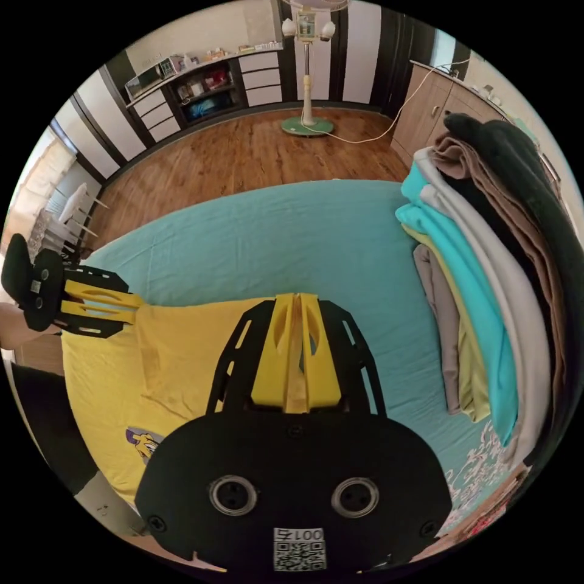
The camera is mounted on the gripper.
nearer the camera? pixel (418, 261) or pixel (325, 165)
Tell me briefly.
From the camera's viewpoint, the closer of pixel (418, 261) and pixel (325, 165) is pixel (418, 261).

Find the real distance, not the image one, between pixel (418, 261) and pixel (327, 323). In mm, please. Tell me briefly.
The distance of pixel (418, 261) from pixel (327, 323) is about 220 mm.

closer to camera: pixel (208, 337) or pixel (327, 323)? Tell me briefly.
Depth-wise, of pixel (208, 337) and pixel (327, 323), the nearer is pixel (327, 323).

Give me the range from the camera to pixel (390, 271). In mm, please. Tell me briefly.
Relative to the camera, pixel (390, 271) sits at a depth of 216 mm.

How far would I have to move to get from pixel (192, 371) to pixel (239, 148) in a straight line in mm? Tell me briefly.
Taking depth into account, pixel (192, 371) and pixel (239, 148) are 1738 mm apart.

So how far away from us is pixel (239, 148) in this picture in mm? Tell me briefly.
Seen from the camera, pixel (239, 148) lies at a depth of 1131 mm.

